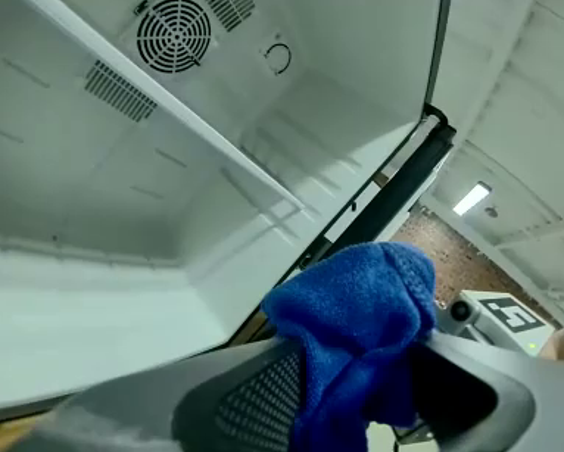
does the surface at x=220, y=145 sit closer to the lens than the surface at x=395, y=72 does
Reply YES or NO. YES
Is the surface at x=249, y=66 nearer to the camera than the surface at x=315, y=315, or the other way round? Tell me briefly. Closer: the surface at x=315, y=315
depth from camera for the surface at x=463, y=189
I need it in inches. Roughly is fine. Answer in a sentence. It's roughly 106 inches from the lens.
